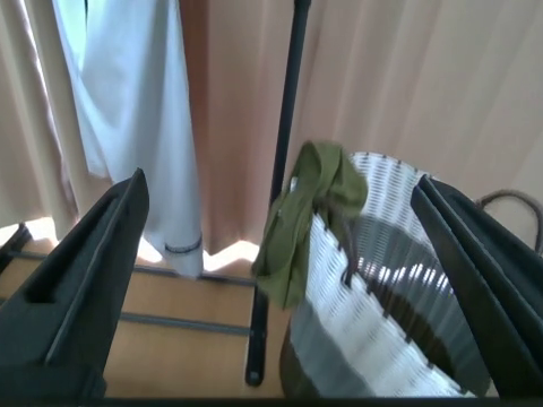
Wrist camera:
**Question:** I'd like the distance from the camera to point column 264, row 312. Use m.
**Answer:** 0.93 meters.

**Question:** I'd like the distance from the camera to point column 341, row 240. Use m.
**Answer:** 0.50 meters.

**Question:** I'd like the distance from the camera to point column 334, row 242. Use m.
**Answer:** 0.50 meters.

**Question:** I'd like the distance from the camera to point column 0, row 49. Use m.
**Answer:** 0.71 meters.

